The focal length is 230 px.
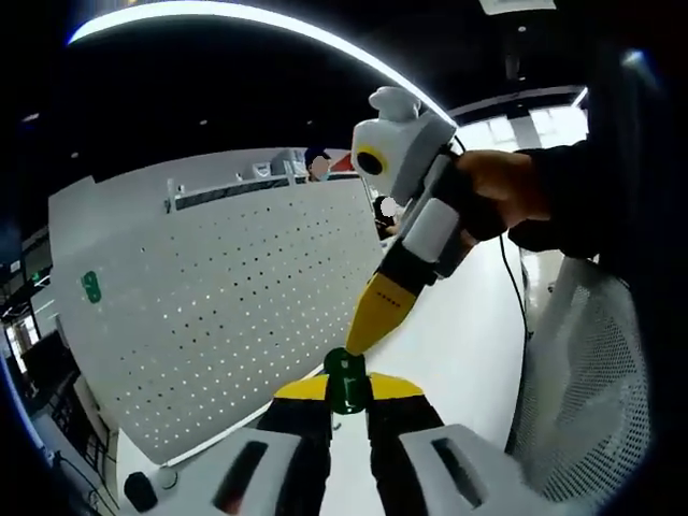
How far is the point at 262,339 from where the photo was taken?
361 mm

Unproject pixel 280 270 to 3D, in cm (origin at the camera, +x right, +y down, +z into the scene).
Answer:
(-11.9, 0.6, 39.7)

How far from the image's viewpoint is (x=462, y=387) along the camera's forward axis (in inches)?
10.69

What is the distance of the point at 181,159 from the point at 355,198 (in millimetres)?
2965

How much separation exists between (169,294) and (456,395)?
44.1 cm

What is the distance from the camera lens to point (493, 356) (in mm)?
301

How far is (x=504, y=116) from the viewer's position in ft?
11.725

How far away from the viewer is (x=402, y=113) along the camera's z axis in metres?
0.131

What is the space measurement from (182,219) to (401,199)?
31.2 centimetres

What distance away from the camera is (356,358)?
0.116m

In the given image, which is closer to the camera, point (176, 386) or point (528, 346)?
point (176, 386)

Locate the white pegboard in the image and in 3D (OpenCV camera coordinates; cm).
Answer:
(237, 290), at (-17.6, 3.8, 33.6)

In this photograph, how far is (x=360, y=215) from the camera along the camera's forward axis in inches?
22.22

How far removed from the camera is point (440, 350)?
0.377 m

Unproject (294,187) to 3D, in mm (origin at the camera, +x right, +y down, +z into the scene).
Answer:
(-105, -159, 429)

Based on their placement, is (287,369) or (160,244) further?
(287,369)

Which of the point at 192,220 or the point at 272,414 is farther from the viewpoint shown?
the point at 192,220

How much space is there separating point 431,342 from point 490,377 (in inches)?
6.27
